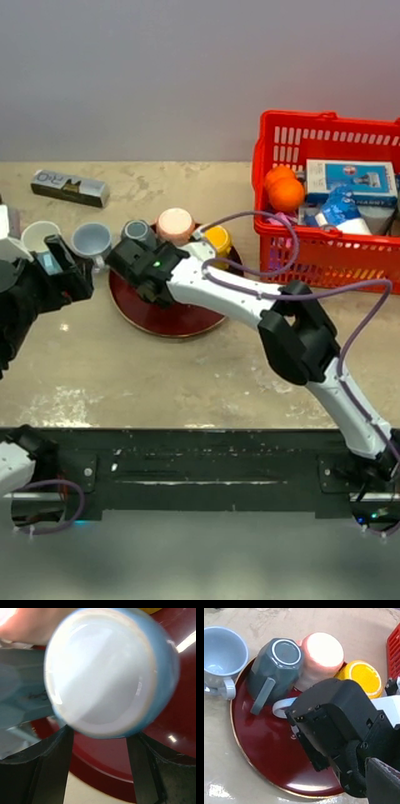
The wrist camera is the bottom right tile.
Question: Estimate the distance from the camera to the upturned dark grey mug at [278, 664]. Use m. Leave out the unit.
Answer: 0.424

Question: narrower than 0.03 m, the upturned dark grey mug at [278, 664]?
Answer: no

Question: For this image, determine the depth of the plate at [272, 752]. Use m. Leave out the unit.
Answer: 0.488

Question: If I drew a straight line from the upturned dark grey mug at [278, 664] to the plate at [272, 752], how long would it be, in m? Leave out the unit.
Answer: 0.155

Question: How big is the upturned dark grey mug at [278, 664] along its longest side, in m? Leave out the unit.
Answer: 0.133

